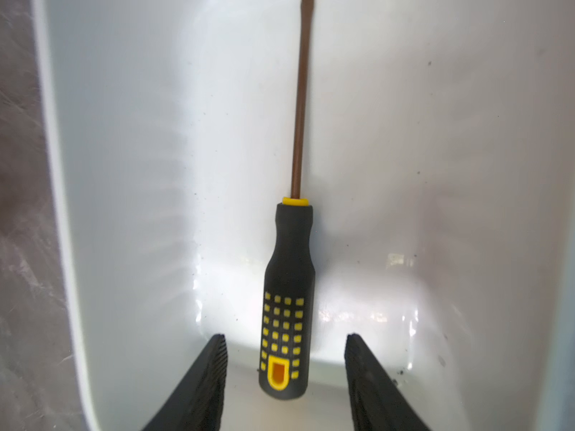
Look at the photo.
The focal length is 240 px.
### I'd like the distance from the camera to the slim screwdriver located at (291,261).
12.1 cm

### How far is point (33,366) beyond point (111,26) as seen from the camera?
12.6 cm

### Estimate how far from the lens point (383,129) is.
11.8 cm

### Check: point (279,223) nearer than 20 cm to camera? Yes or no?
yes

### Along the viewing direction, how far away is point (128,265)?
11.9 cm

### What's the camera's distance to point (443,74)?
10.5 cm

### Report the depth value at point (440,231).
11.6 cm

